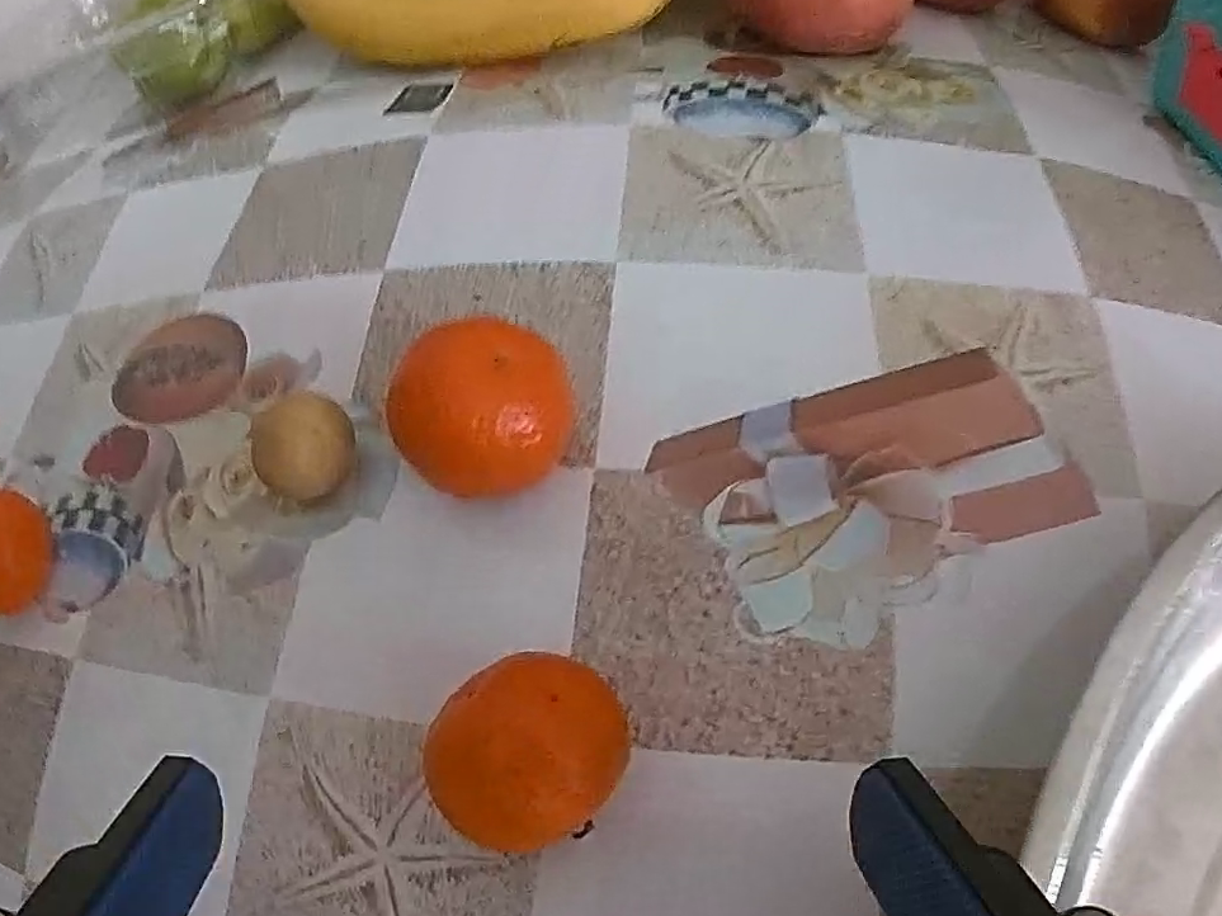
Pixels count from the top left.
[request] Where, right or left, would the small brown round fruit at (305, 438) be in a top-bottom flipped copy of the picture?
Options: right | left
[reply] left
[request] If someone who confuses left with right were asked to point at the object on the left here, which would they point at, the small brown round fruit at (305, 438) or the smooth orange mandarin at (523, 752)?
Options: the smooth orange mandarin | the small brown round fruit
[reply] the smooth orange mandarin
[request] In image coordinates where y increases downward, which object has the smaller y value: the smooth orange mandarin at (523, 752) or the small brown round fruit at (305, 438)?
Options: the smooth orange mandarin | the small brown round fruit
[reply] the small brown round fruit
